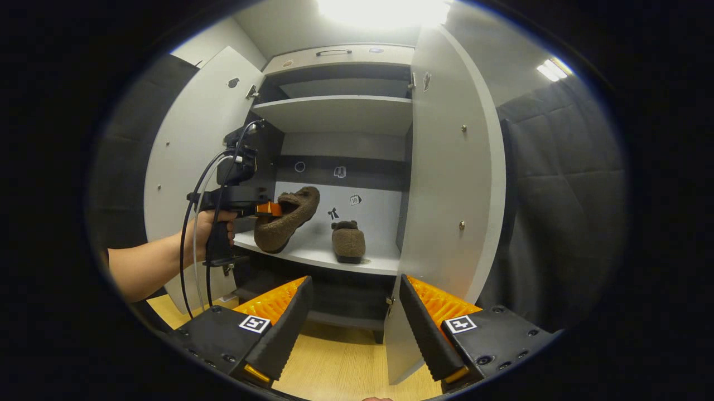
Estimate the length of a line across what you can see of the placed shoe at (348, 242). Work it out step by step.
Actual size ≈ 7.6 cm
Edge pixels: (332, 242), (365, 242)
Apparent size = 365 − 332 = 33 px
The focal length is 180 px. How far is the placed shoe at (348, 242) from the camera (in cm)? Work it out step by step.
Depth = focal length × actual size / apparent size = 180 × 7.6 / 33 = 41.5 cm
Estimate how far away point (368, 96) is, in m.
0.382
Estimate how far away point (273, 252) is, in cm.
35.7
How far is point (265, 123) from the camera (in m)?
0.500
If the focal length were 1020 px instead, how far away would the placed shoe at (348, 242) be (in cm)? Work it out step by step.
Depth = focal length × actual size / apparent size = 1020 × 7.6 / 33 = 234.9 cm
